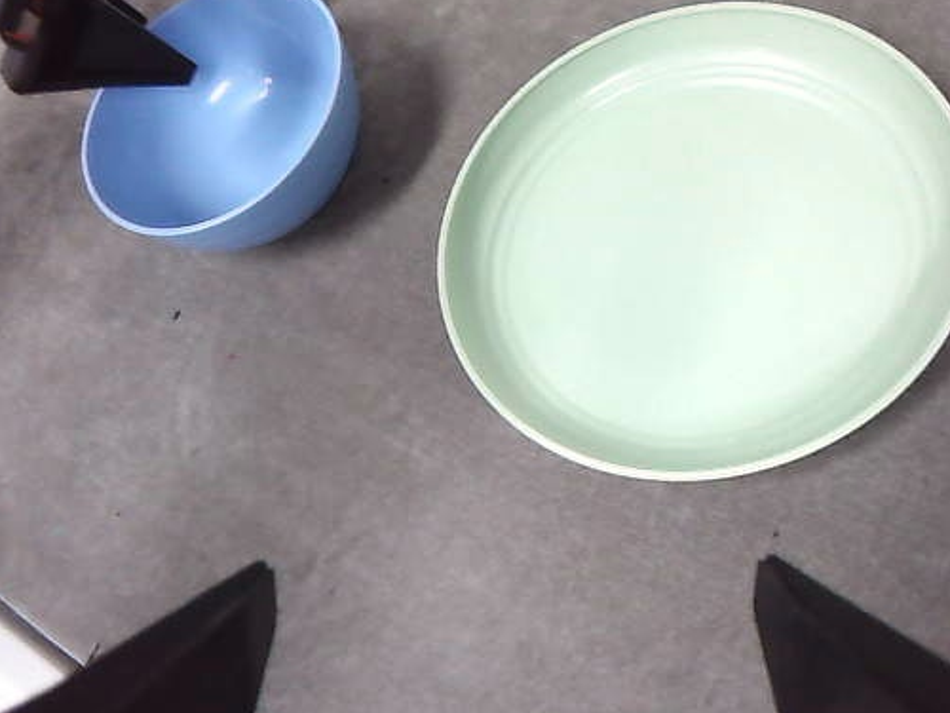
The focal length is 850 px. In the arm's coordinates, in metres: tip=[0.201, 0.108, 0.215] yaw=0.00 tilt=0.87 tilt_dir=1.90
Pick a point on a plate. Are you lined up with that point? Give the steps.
Plate: pixel (709, 234)
Going straight down, the gripper lands at: (717, 700)
Offset right in the picture ≈ 0.014 m
Offset up in the picture ≈ 0.173 m
Picture right, in the arm's axes = (cos(yaw), sin(yaw)) = (cos(0.00), sin(0.00)) = (1.000, 0.000)
Picture up, in the arm's axes = (-sin(yaw), cos(yaw)) = (0.000, 1.000)
Move = offset right × picture right + offset up × picture up = 0.014 × (1.000, 0.000) + 0.173 × (0.000, 1.000) = (0.014, 0.173) m
New position = tip + move = (0.201, 0.108) + (0.014, 0.173) = (0.215, 0.281) m
Distance to move = √(0.014² + 0.173²) = 0.174 m
Lined up (within 0.02 m)? 0.174 ≥ 0.02, so no
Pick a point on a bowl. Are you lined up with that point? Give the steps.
Bowl: pixel (225, 109)
Going straight down, the gripper lands at: (717, 700)
Offset right in the picture ≈ -0.215 m
Offset up in the picture ≈ 0.281 m
Picture right, in the arm's axes = (cos(yaw), sin(yaw)) = (cos(0.00), sin(0.00)) = (1.000, 0.000)
Picture up, in the arm's axes = (-sin(yaw), cos(yaw)) = (0.000, 1.000)
Move = offset right × picture right + offset up × picture up = -0.215 × (1.000, 0.000) + 0.281 × (0.000, 1.000) = (-0.215, 0.281) m
New position = tip + move = (0.201, 0.108) + (-0.215, 0.281) = (-0.014, 0.389) m
Distance to move = √((-0.215)² + 0.281²) = 0.354 m
Lined up (within 0.02 m)? 0.354 ≥ 0.02, so no
